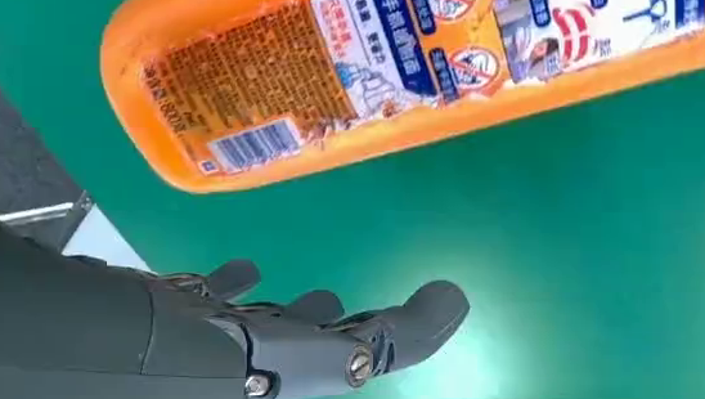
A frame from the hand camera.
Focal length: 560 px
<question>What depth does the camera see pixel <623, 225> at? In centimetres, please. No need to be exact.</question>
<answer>Somewhere near 30 centimetres.</answer>
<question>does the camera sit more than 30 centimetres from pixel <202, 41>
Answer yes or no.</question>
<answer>No.</answer>
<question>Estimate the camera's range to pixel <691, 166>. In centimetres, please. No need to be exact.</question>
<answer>About 27 centimetres.</answer>
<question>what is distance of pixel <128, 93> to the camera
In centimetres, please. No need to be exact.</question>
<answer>Estimated at 18 centimetres.</answer>
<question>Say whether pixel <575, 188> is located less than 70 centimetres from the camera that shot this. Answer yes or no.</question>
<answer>Yes.</answer>
